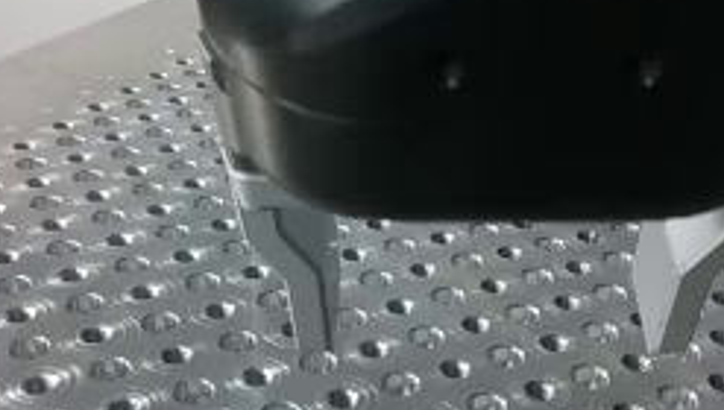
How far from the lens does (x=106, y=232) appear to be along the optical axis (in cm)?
25.1

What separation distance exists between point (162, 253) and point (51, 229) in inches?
1.43

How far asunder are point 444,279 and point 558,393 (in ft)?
0.172

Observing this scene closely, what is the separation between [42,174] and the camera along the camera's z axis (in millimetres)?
281

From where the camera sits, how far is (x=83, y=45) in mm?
394

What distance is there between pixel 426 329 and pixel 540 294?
0.118ft

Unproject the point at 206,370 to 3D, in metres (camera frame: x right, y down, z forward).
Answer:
(-0.034, 0.037, 0.198)

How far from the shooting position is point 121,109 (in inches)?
13.08

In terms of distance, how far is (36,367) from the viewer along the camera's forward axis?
196 millimetres

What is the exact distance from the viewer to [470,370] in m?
0.202

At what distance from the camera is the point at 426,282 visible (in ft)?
0.773

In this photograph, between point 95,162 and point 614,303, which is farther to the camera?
point 95,162

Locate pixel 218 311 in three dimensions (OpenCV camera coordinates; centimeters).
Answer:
(-3.5, 2.6, 22.0)

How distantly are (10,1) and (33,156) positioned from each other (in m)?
1.299

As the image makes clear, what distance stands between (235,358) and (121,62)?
210 millimetres

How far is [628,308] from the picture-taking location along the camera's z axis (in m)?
0.228

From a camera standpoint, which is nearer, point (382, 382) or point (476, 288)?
point (382, 382)

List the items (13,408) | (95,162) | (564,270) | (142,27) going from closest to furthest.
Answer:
1. (13,408)
2. (564,270)
3. (95,162)
4. (142,27)

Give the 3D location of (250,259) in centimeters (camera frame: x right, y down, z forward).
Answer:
(-3.0, 1.5, 24.3)

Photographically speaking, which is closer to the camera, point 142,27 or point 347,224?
point 347,224

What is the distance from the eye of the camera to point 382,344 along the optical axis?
0.210 m

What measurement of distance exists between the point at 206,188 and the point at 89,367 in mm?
92

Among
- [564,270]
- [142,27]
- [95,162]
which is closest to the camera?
[564,270]
